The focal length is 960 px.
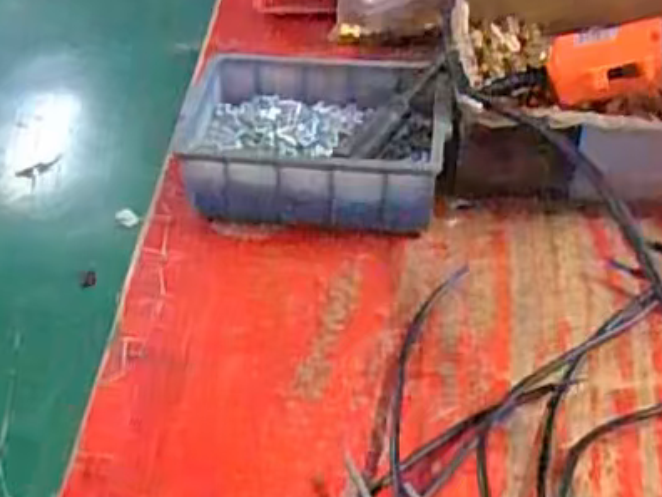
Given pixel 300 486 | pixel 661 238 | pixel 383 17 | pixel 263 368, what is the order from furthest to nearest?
1. pixel 383 17
2. pixel 661 238
3. pixel 263 368
4. pixel 300 486

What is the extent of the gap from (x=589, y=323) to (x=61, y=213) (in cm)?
142.7

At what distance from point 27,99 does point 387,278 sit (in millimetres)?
1598

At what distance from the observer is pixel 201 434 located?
0.447 m

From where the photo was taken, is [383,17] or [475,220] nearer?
[475,220]

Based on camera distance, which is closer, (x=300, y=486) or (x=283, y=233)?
(x=300, y=486)

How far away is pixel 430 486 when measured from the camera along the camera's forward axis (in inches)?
16.67

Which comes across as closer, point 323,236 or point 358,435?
point 358,435

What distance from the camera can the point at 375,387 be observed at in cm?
46.3

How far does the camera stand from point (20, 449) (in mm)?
1361

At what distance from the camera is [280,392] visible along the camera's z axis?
460mm

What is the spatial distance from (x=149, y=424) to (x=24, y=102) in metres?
1.632

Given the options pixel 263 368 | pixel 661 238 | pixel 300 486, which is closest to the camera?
pixel 300 486

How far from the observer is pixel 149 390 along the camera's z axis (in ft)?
1.525

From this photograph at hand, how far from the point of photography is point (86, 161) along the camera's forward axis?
1.897m

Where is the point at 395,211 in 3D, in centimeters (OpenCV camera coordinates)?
(3.4, -2.1, 52.5)

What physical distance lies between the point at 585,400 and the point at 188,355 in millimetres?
188

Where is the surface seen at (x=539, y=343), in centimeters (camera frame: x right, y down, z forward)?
(9.9, 4.5, 47.6)

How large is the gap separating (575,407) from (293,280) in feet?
0.498

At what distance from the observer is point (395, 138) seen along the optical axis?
0.546 metres

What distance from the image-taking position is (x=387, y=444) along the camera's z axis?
441 millimetres

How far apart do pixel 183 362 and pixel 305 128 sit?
165mm

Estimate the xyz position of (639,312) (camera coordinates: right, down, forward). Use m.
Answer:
(0.150, 0.030, 0.488)
